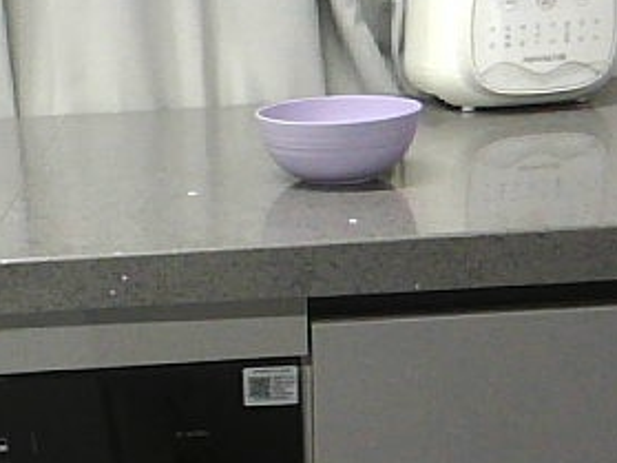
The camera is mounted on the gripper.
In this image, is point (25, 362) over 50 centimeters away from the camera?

yes

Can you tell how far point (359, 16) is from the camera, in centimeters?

Estimated at 137.1 centimeters.

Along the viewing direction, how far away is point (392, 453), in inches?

About 32.2 inches.

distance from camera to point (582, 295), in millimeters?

Somewhere near 805 millimeters.

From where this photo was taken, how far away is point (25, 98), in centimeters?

135.3 centimeters from the camera.

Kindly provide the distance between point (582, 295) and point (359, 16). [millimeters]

654 millimeters or so.

